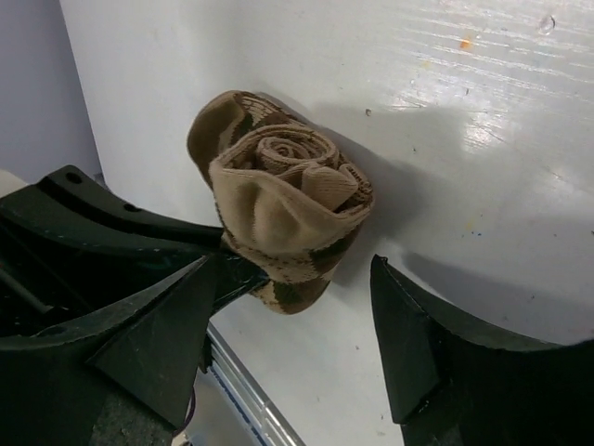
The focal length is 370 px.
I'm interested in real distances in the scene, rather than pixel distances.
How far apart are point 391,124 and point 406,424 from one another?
0.321 feet

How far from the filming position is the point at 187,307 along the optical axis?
0.114 metres

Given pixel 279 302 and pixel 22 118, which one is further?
pixel 22 118

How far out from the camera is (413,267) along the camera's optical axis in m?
0.150

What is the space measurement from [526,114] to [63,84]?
24.17 inches

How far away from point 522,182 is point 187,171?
0.849ft

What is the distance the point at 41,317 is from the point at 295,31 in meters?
0.170

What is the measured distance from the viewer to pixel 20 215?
154 mm

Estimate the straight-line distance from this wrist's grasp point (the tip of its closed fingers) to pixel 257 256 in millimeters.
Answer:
15

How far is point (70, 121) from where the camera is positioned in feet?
1.815

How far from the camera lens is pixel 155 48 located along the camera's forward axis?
27.6cm

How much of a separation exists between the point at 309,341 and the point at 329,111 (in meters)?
0.150

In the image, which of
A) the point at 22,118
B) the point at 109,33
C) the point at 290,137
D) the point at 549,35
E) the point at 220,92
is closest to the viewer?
the point at 549,35

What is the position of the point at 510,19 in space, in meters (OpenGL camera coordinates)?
(0.055, 0.053, -0.096)

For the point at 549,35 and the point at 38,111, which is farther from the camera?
the point at 38,111

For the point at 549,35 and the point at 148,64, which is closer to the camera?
the point at 549,35

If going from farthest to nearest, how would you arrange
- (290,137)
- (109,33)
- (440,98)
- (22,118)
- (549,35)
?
1. (22,118)
2. (109,33)
3. (290,137)
4. (440,98)
5. (549,35)

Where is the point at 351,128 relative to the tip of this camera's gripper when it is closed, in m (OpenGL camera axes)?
(0.025, 0.057, -0.002)

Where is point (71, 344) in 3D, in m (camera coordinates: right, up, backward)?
(-0.040, -0.021, -0.062)

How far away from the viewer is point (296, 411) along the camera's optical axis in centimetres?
29.4

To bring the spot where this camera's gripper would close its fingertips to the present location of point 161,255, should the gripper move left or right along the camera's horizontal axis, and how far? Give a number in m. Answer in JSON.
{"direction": "left", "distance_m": 0.061}

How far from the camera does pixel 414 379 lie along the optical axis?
8.6 centimetres

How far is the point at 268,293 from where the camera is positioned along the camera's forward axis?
0.173 m

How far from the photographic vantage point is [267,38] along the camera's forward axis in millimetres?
173

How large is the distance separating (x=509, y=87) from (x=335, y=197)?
0.205 feet

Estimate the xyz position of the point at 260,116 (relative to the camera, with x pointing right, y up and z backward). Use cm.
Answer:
(-2.2, 5.1, -17.8)

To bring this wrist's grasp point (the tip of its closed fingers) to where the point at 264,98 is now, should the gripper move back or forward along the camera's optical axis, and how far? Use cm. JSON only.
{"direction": "forward", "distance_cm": 4.1}
